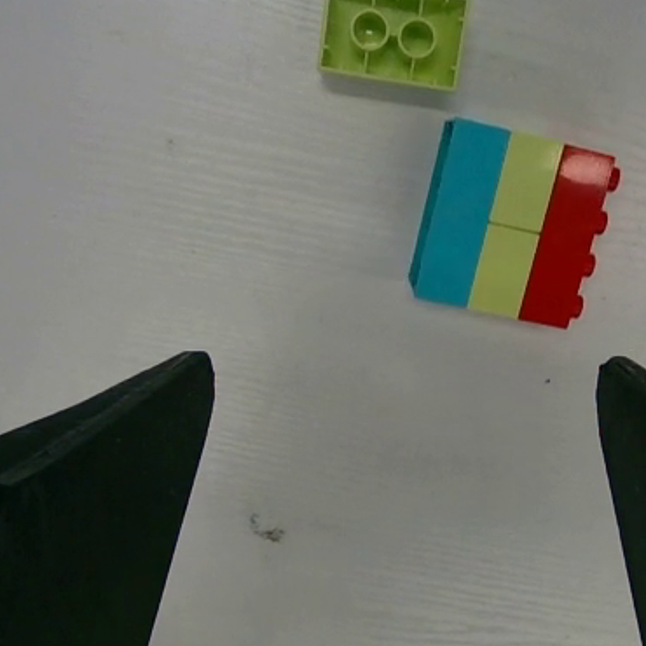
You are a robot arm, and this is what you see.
is the yellow-green brick at pixel (510,247) more right than the gripper fingers
Yes or no? Yes
how much further forward from fingertips to the yellow-green brick at pixel (510,247) 8.1 centimeters
how far the small teal brick at pixel (472,149) from gripper fingers 10.4 centimeters
